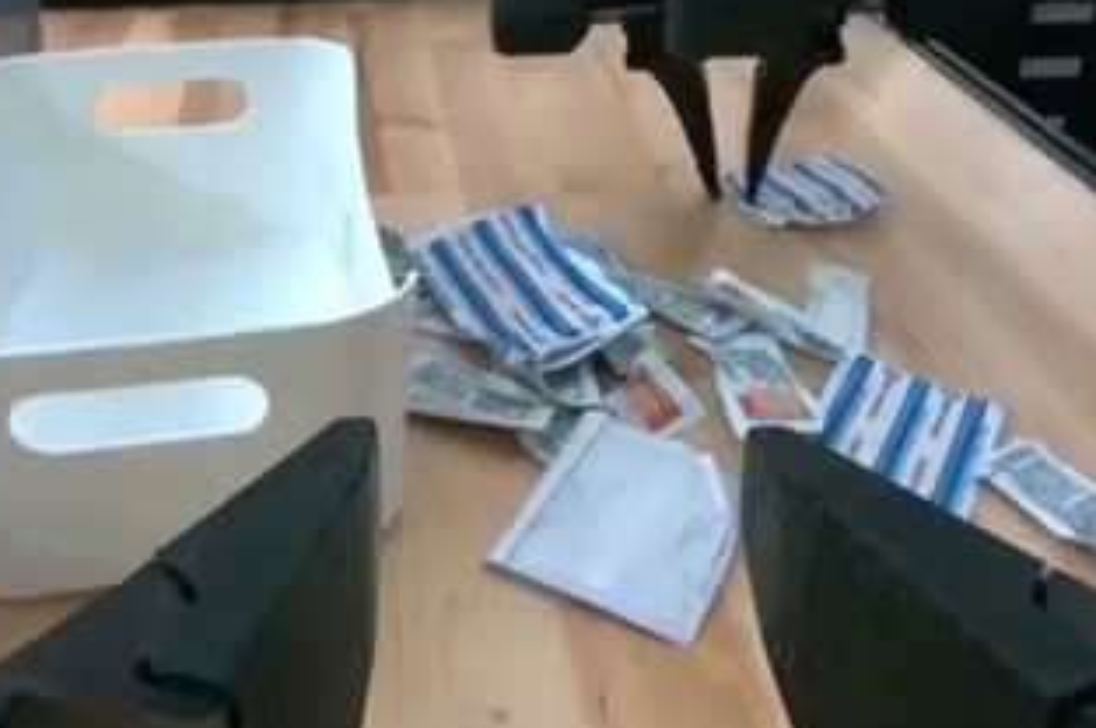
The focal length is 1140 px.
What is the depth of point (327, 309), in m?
0.404
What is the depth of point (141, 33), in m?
0.681
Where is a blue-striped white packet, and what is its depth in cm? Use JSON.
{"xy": [905, 425], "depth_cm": 34.9}
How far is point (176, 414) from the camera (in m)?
0.277
